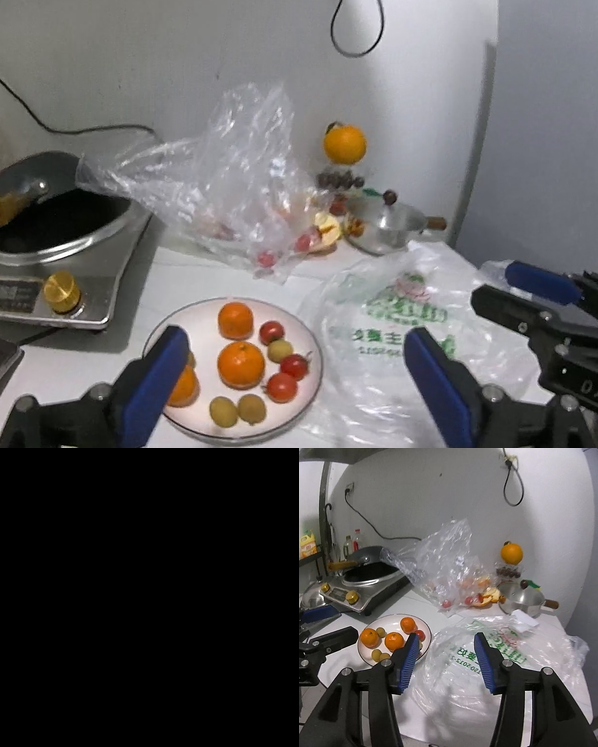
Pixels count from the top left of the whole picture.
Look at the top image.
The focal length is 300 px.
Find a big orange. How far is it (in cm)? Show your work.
Location: (345, 143)
Endpoints: (322, 141), (367, 147)
Apparent size = sqrt((367 - 322)^2 + (147 - 141)^2) = 45 px
True size: about 9.8 cm
Distance = focal length * true size / apparent size = 300 * 9.8 / 45 = 65.3 cm
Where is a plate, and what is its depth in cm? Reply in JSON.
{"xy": [302, 326], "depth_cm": 31.7}
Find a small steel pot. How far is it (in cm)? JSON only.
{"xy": [387, 228], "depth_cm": 50.2}
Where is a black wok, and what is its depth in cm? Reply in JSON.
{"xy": [56, 228], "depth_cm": 31.3}
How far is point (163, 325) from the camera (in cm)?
29.3
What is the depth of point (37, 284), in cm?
24.6
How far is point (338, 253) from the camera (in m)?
0.533
